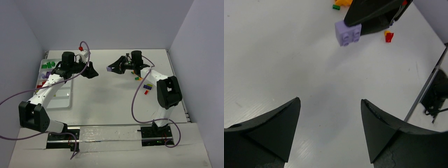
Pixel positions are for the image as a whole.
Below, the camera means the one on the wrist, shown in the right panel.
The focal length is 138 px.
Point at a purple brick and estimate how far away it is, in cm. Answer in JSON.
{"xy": [348, 33], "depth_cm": 18.1}
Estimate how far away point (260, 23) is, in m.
0.339
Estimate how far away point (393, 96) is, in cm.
45.9
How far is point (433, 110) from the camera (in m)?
0.502
